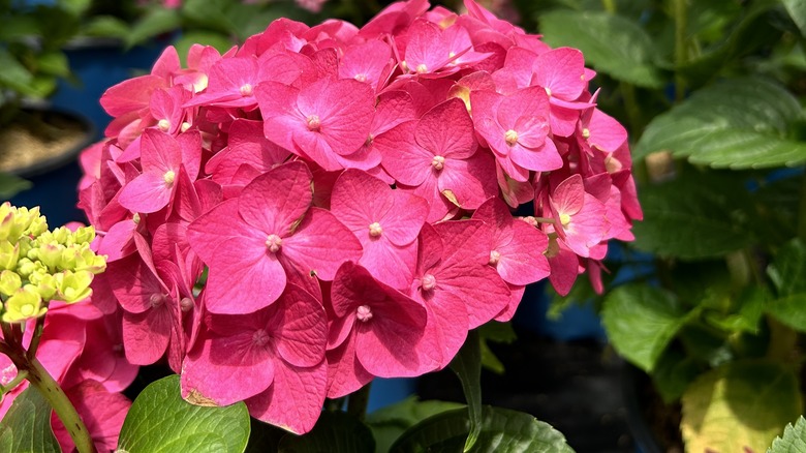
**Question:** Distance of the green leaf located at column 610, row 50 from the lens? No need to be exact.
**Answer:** 775 millimetres

